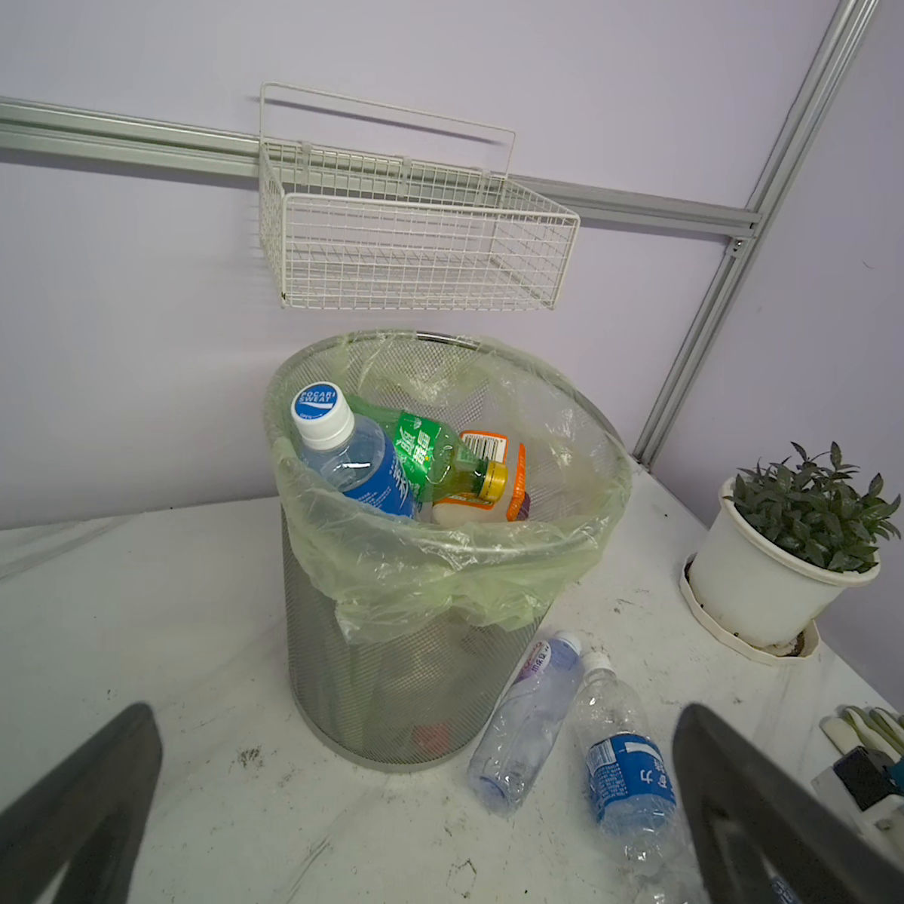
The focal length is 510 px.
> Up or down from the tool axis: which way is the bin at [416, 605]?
In the tool frame, the vertical direction toward the bin at [416, 605] is down.
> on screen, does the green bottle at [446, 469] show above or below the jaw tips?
The green bottle at [446, 469] appears above the jaw tips in the photo.
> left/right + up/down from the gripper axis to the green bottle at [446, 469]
The alignment correction needed for the green bottle at [446, 469] in the gripper's frame is 2.4 centimeters to the right and 10.3 centimeters down.
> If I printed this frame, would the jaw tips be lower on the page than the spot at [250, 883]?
No.
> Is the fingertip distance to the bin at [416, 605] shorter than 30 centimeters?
Yes
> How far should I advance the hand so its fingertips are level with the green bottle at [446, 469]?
Approximately 27.8 centimeters.
